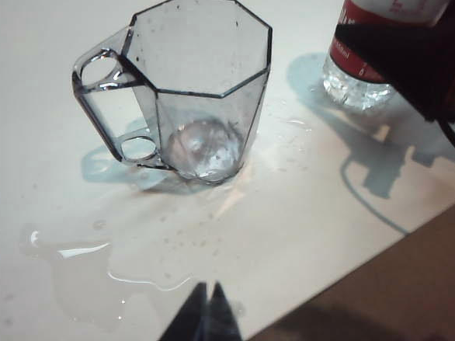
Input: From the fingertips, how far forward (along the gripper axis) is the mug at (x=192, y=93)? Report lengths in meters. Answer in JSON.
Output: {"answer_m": 0.096}
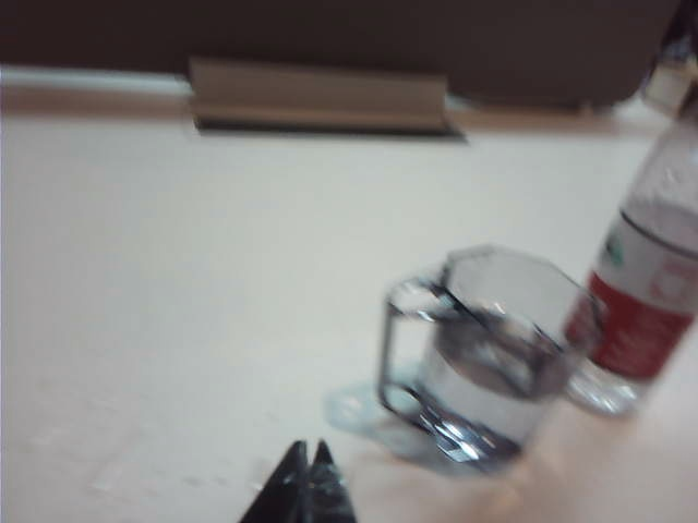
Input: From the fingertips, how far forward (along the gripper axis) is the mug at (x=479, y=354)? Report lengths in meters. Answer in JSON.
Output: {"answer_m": 0.119}
